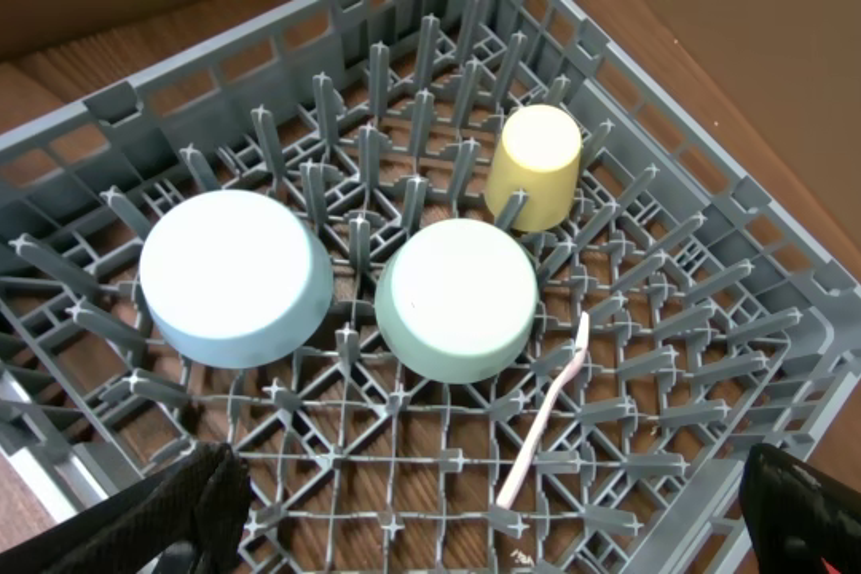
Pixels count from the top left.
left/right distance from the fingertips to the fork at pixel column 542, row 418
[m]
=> 0.034 meters right
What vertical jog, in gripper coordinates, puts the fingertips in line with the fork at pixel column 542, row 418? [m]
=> 0.181 meters down
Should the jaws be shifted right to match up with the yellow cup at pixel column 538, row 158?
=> yes
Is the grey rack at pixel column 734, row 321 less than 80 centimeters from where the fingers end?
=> yes
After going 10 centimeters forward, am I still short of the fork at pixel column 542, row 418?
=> yes
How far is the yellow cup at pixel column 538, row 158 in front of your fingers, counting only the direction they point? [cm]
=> approximately 30.2 centimeters
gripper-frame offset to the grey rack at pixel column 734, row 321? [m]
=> 0.218 meters right, 0.164 meters down and 0.343 meters forward
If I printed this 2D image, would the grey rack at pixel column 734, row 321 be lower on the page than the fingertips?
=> no
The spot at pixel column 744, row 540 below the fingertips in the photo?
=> yes
